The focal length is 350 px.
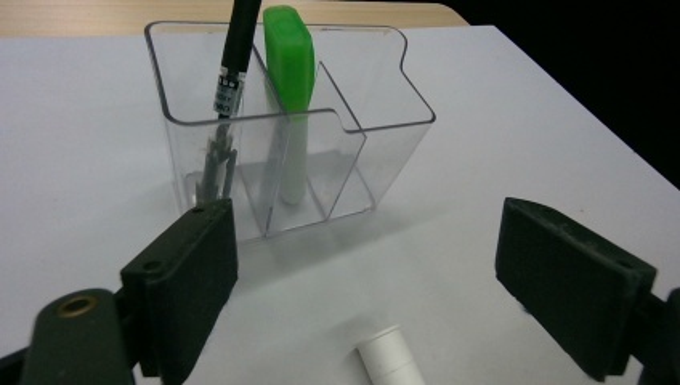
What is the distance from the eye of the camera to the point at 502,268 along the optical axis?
3.63 inches

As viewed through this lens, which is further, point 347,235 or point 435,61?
point 435,61

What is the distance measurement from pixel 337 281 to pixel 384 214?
64 millimetres

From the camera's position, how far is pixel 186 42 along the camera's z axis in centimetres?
15.1

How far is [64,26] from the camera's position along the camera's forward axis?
0.985 feet

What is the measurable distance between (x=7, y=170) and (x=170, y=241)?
19.4 cm

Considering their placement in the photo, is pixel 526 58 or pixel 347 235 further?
pixel 526 58

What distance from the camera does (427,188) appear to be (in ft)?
0.897

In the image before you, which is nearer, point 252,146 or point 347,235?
point 252,146

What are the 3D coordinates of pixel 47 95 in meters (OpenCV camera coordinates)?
(-0.194, -0.065, 0.229)

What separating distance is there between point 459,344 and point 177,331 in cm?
18.5

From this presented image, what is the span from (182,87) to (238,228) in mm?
77

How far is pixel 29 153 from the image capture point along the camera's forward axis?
0.663 ft

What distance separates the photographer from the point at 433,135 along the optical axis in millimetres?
316

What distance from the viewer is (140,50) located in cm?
27.8

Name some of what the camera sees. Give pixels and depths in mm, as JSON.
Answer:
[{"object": "pen", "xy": [238, 48], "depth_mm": 153}, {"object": "holder", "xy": [385, 113], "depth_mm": 213}]

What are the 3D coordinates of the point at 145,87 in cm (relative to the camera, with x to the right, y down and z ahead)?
(-14.4, -7.8, 25.6)

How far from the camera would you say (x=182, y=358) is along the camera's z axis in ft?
0.217
